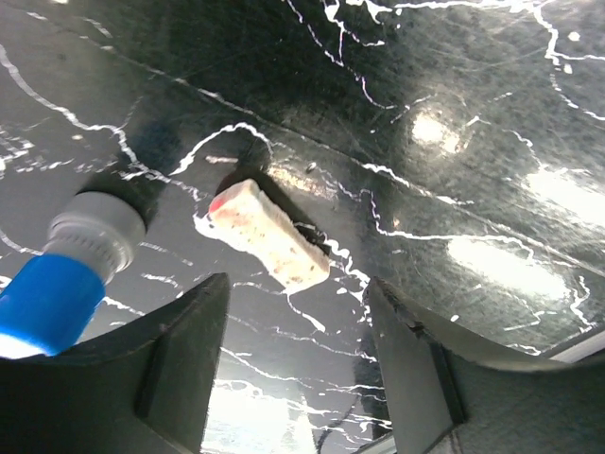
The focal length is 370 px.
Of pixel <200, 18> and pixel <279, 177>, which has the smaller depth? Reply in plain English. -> Pixel <200, 18>.
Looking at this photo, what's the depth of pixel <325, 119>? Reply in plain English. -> 12.0 cm or so.
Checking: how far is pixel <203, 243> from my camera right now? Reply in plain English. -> 16.4 cm or so.
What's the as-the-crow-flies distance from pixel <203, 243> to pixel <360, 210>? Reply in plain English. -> My estimate is 7.1 cm.
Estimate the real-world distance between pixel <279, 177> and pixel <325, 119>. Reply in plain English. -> It comes to 2.9 cm.
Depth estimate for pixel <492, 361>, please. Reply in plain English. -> Its depth is about 6.1 cm.
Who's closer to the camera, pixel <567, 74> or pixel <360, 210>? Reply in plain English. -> Going with pixel <567, 74>.
